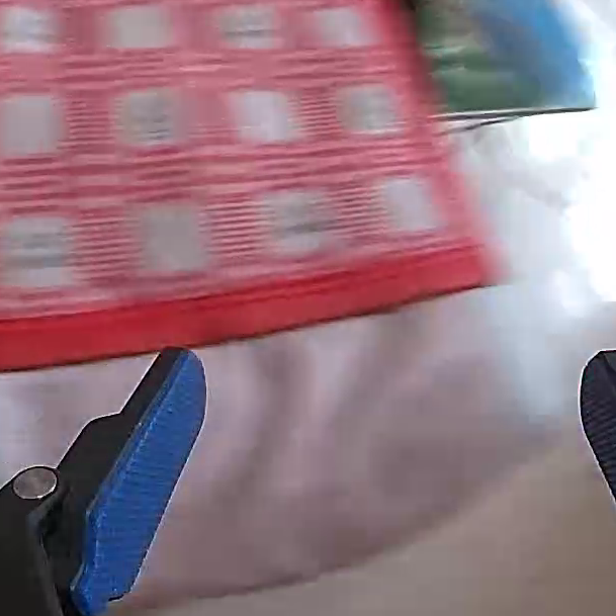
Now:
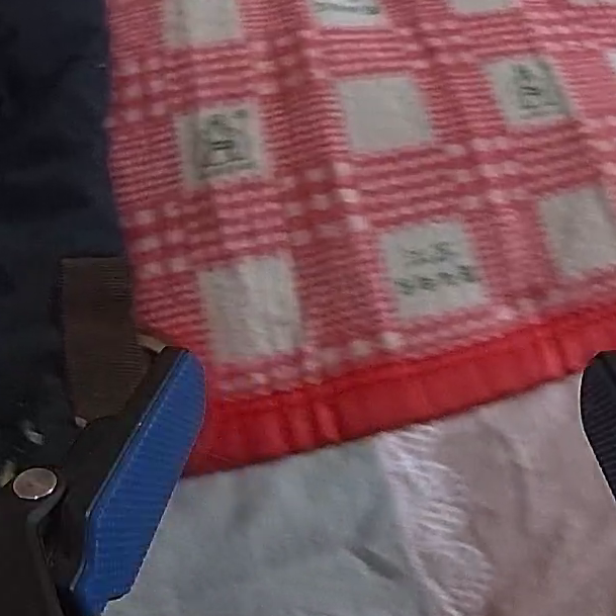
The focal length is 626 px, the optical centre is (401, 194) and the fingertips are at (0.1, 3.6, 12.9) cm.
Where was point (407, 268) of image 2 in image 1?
[16, 249]
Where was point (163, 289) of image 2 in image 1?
out of view
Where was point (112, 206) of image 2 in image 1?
out of view
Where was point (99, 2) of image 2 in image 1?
out of view
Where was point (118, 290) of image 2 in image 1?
out of view
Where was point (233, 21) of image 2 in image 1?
out of view
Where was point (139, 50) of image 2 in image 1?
out of view
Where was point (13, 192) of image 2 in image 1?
out of view
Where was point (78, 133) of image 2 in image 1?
out of view
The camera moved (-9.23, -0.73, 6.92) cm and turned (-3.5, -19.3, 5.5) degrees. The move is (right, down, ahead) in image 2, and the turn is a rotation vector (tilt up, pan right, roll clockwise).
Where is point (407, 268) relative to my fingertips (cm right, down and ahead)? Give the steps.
Match in image 1: (16, 249)
Lens distortion: too large to triangulate
Estimated depth ≈ 25.3 cm
Right of the camera = (x − centre x) × depth ÷ focal length = (407 − 401) × 25.3 ÷ 626 = 0.2 cm
Down from the camera = (y − centre y) × depth ÷ focal length = (268 − 194) × 25.3 ÷ 626 = 3.0 cm
From the fingertips = (right, down, depth) − fingertips = (0.2, 3.0, 25.3) − (0.1, 3.6, 12.9) = (0.1, -0.6, 12.4) cm
Is that point where the fingertips would close? no
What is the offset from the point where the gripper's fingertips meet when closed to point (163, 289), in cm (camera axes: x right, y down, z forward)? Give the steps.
Match in image 1: out of view, so can't triangulate
Estimated depth ≈ 23.2 cm
Right of the camera ≈ -9.4 cm
Down from the camera ≈ 3.7 cm
From the fingertips = (right, down, depth) − fingertips = (-9.4, 3.7, 23.2) − (0.1, 3.6, 12.9) = (-9.5, 0.1, 10.3) cm
Is that point where the fingertips would close? no
